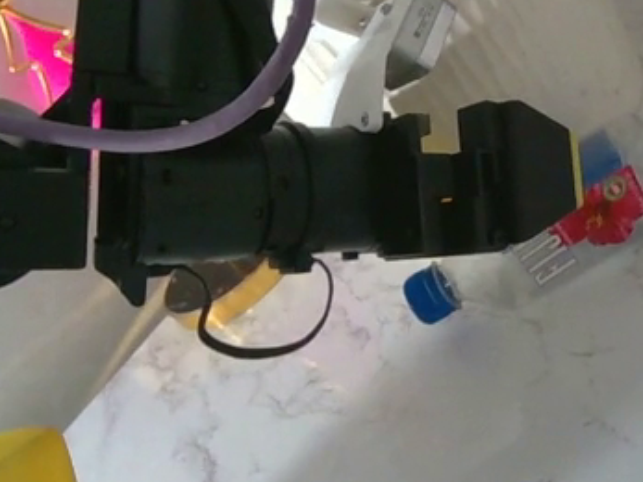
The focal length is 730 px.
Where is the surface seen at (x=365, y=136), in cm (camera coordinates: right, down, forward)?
(1.9, -4.5, 31.2)

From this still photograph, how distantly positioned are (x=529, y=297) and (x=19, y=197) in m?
0.268

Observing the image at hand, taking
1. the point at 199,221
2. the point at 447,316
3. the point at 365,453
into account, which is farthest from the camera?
the point at 447,316

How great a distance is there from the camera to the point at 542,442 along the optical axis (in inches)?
13.07

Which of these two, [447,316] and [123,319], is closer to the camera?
[447,316]

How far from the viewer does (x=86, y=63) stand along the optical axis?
0.831 feet

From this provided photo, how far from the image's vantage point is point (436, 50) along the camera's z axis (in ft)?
1.107

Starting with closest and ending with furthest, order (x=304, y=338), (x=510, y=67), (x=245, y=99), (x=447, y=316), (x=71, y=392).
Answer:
(x=245, y=99)
(x=510, y=67)
(x=447, y=316)
(x=304, y=338)
(x=71, y=392)

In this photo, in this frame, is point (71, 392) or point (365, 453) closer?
point (365, 453)

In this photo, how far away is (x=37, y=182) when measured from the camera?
0.245 meters

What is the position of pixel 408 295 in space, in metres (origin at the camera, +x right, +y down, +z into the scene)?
(0.051, 0.031, 0.422)

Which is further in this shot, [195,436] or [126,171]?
[195,436]

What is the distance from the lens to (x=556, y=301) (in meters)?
0.386

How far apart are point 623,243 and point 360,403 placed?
0.584 feet

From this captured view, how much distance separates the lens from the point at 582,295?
37.7 centimetres

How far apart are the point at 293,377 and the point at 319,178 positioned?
0.237 meters

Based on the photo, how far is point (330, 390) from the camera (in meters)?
0.466

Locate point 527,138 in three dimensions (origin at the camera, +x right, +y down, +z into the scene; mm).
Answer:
(85, -42, 291)

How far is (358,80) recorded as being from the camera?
1.046ft

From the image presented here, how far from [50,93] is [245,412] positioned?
1.040 feet

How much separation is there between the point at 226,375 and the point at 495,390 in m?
0.245

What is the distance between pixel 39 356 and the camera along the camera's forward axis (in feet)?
2.373

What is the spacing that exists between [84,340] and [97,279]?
0.194 ft
